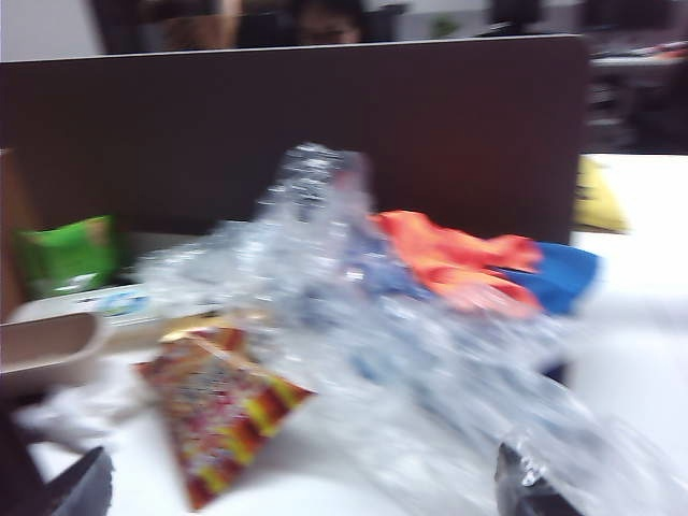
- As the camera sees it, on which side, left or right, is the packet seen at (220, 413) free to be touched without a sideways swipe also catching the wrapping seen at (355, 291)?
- Left
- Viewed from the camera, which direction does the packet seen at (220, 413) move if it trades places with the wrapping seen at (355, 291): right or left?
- Right
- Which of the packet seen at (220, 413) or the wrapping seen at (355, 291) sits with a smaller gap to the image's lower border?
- The packet
